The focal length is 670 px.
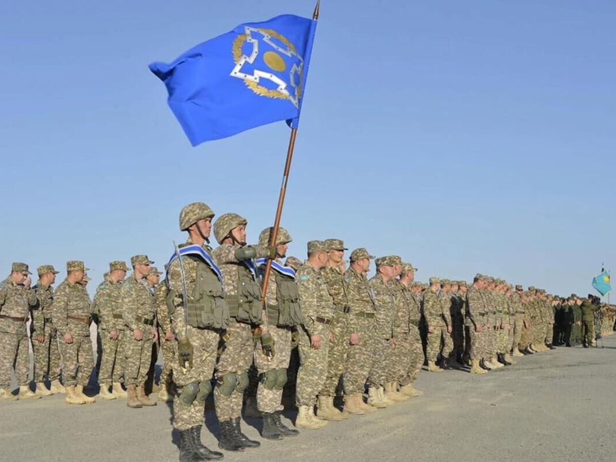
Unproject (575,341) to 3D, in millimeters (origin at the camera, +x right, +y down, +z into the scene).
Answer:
(9910, 4076, 24694)

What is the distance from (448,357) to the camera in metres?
17.4

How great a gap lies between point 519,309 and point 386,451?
13499mm

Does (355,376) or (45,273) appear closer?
(355,376)

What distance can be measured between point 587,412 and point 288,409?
3938mm

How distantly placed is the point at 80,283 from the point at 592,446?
842 cm

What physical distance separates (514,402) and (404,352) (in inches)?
69.6

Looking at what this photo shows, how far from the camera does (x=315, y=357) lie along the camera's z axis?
796cm

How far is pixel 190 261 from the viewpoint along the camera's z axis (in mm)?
6409

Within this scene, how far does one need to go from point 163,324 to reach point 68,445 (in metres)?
2.72

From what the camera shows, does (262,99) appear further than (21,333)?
No

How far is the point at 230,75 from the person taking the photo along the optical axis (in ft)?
23.7

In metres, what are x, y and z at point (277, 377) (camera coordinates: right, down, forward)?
(-0.33, 1.57, 7.24)

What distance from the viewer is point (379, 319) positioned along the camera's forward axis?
9.67 m

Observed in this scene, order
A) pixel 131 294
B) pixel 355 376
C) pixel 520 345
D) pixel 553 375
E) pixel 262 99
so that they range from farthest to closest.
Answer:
pixel 520 345 > pixel 553 375 > pixel 131 294 > pixel 355 376 > pixel 262 99

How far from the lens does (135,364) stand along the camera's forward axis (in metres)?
10.2

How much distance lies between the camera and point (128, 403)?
9967mm

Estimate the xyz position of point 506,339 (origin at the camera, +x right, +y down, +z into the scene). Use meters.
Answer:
(5.06, 2.77, 17.02)

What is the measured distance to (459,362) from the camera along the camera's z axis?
1748 cm

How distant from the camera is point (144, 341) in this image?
34.6 ft

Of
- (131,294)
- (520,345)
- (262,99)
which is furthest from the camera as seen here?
(520,345)

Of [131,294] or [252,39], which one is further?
[131,294]

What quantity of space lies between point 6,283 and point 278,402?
6260 mm
